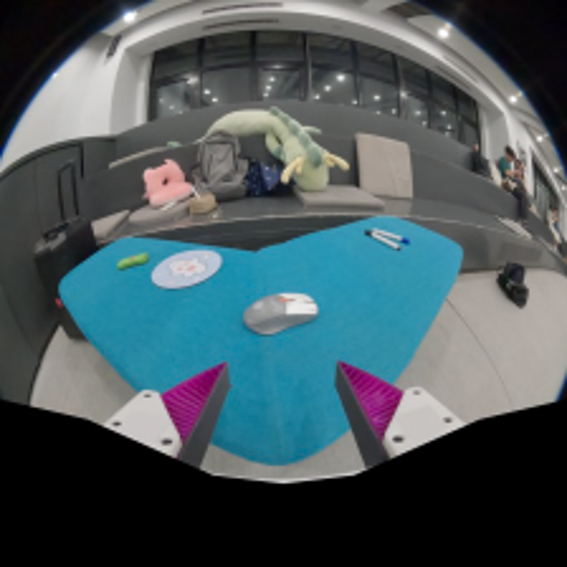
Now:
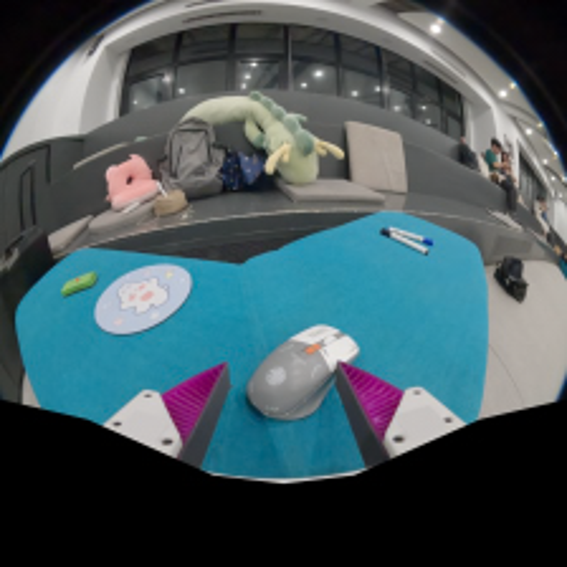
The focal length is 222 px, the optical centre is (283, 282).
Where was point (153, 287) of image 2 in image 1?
[195, 263]
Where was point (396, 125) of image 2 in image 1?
[406, 134]
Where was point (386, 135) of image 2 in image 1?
[393, 145]
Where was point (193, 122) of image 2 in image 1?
[221, 135]
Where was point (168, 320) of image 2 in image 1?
[206, 281]
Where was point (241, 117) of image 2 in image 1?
[262, 131]
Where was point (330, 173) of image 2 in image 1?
[341, 180]
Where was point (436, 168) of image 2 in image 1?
[444, 175]
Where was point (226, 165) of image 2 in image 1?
[250, 173]
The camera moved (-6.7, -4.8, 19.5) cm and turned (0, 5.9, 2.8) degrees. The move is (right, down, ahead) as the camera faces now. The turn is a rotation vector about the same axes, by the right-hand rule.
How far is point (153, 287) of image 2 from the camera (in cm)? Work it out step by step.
Match in image 1: (195, 263)
Lens distortion: too large to triangulate
Estimated depth ≈ 35.1 cm
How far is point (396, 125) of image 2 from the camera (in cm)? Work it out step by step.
Match in image 1: (406, 134)
Lens distortion: too large to triangulate
Estimated depth ≈ 159.4 cm
